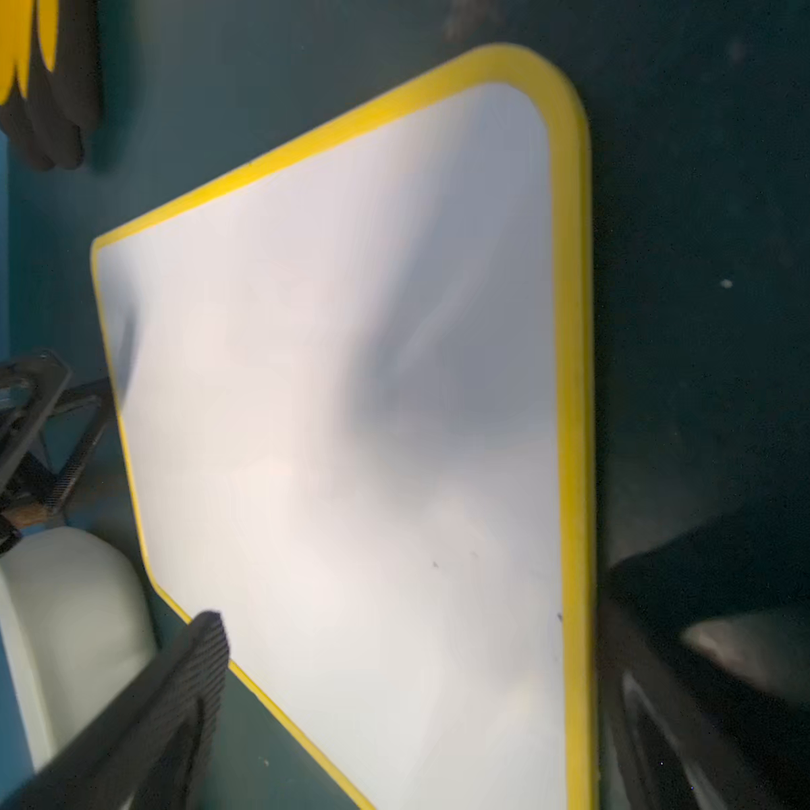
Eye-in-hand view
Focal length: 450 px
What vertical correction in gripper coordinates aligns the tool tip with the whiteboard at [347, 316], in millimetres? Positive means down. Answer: -47
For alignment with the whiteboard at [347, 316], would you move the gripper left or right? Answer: left
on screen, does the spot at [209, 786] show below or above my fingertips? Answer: below
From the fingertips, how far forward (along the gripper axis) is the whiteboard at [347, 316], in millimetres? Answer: 60
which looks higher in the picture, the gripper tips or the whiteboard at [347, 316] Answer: the whiteboard at [347, 316]
